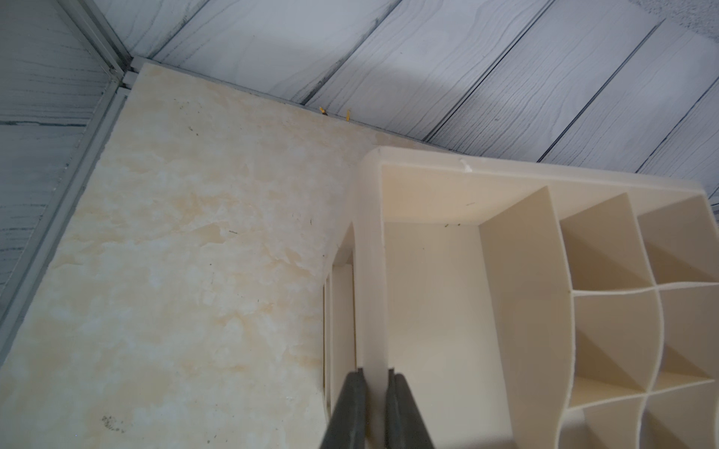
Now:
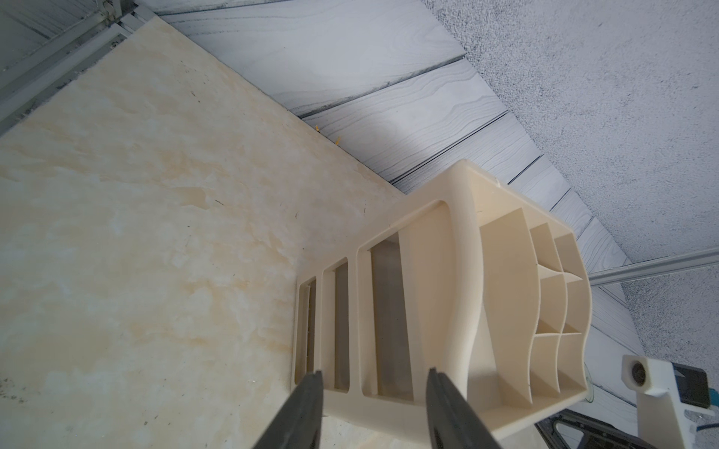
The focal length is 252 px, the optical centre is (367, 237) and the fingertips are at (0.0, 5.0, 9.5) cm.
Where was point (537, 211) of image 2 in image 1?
[583, 183]
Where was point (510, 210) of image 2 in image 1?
[526, 194]
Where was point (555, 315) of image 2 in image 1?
[638, 361]
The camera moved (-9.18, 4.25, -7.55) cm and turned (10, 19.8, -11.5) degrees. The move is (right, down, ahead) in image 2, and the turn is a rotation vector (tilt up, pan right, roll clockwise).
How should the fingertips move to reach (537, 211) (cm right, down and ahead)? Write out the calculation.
Match in image 1: (583, 183)
Lens distortion: small
With the camera's turn undone = (583, 183) rotated by (-10, -19.8, 11.5) degrees = (463, 261)
Disparity in x = 463 - 537 = -74 px
Pixels from centre = 463 - 367 = 96 px
Depth = (focal length * move right - pixels from centre * move ahead) / disparity = (252 * (-9.18) - 96 * (-7.55)) / (-74) = (-2313.36 - (-724.8)) / (-74) = -1588.56 / (-74) = 21.5 cm
Right of the camera ~ 14.4 cm
Down from the camera ~ -2.1 cm
Offset = (right, down, depth) - fingertips = (14.4, -2.1, 21.5) - (0.0, 5.0, 9.5) = (14.4, -7.1, 12.0) cm
Is that point where the fingertips would close? no
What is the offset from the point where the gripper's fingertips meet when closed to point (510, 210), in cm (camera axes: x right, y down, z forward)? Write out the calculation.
Match in image 1: (526, 194)
Lens distortion: small
With the camera's turn undone = (526, 194) rotated by (-10, -19.8, 11.5) degrees = (423, 261)
Disparity in x = 423 - 510 = -87 px
Pixels from centre = 423 - 367 = 56 px
Depth = (focal length * move right - pixels from centre * move ahead) / disparity = (252 * (-9.18) - 56 * (-7.55)) / (-87) = (-2313.36 - (-422.8)) / (-87) = -1890.56 / (-87) = 21.7 cm
Right of the camera = (x - centre x) * depth / focal length = (510 - 367) * 21.7 / 252 = 12.3 cm
Down from the camera = (y - centre y) * depth / focal length = (210 - 237) * 21.7 / 252 = -2.3 cm
Offset = (right, down, depth) - fingertips = (12.3, -2.3, 21.7) - (0.0, 5.0, 9.5) = (12.3, -7.3, 12.2) cm
Is that point where the fingertips would close? no
